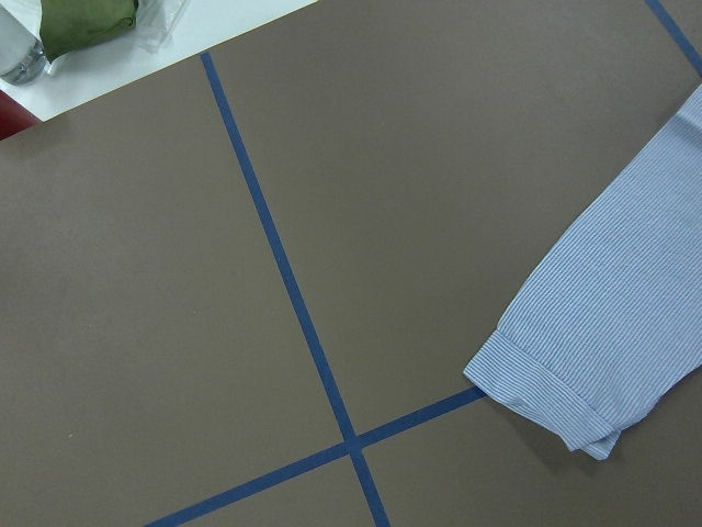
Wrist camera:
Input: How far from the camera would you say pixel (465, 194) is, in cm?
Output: Its depth is about 43.7 cm.
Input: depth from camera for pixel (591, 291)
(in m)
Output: Close to 0.404 m.
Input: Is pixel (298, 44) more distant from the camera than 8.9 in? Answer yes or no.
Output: Yes.
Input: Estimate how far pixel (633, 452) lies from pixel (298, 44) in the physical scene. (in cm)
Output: Roughly 45.4 cm in a straight line.
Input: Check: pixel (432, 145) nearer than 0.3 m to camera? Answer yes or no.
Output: No.
